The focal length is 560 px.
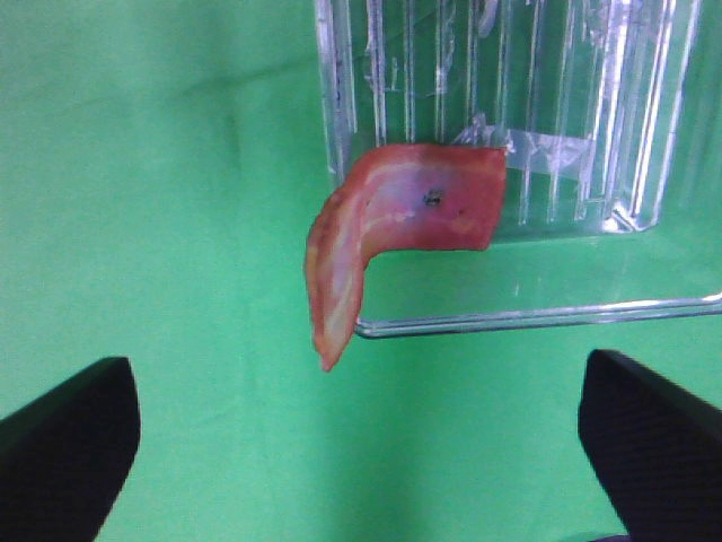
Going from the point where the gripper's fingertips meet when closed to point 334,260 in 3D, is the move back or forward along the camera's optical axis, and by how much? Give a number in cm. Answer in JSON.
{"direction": "forward", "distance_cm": 3.0}

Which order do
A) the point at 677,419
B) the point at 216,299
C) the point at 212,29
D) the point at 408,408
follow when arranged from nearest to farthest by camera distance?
1. the point at 677,419
2. the point at 212,29
3. the point at 216,299
4. the point at 408,408

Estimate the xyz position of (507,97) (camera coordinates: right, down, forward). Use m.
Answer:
(0.053, -0.053, 0.201)

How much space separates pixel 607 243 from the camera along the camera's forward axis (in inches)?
9.10

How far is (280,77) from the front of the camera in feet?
0.652

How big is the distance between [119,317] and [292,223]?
0.088m

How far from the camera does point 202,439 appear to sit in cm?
27.4

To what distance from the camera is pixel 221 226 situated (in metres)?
0.224

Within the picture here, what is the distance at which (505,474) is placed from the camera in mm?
290

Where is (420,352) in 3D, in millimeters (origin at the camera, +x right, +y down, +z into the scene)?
(28, 49, 254)

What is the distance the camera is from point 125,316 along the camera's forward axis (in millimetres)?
241

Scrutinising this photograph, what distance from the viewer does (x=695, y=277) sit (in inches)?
9.44

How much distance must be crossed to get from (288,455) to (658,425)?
21.7 centimetres

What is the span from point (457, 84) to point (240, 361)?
15.2cm

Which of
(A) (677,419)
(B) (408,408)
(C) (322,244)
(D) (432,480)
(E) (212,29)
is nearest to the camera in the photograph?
(A) (677,419)

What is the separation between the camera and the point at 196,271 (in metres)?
0.232

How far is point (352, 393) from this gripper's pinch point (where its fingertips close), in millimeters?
148

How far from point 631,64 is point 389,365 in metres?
0.156

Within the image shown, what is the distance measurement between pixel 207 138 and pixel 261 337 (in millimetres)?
91

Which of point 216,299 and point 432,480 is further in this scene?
point 432,480

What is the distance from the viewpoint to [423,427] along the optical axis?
0.274 m

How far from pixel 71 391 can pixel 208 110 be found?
12.9 centimetres

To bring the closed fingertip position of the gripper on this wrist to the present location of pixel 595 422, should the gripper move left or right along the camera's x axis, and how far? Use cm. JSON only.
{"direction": "right", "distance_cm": 4.9}

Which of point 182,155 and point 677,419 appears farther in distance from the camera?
point 182,155

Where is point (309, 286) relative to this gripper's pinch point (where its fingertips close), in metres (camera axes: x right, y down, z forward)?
(-0.012, -0.022, 0.018)

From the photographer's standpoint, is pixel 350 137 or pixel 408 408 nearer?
pixel 350 137

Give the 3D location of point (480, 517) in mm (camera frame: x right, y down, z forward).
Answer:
(66, 147, 304)
